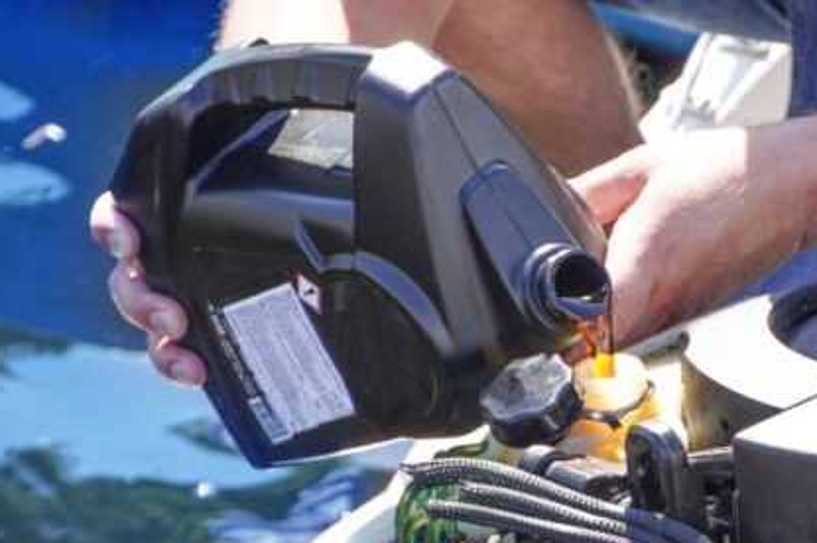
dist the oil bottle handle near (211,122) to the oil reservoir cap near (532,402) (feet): 0.9
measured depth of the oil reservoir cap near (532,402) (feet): 5.0
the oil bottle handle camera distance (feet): 5.3
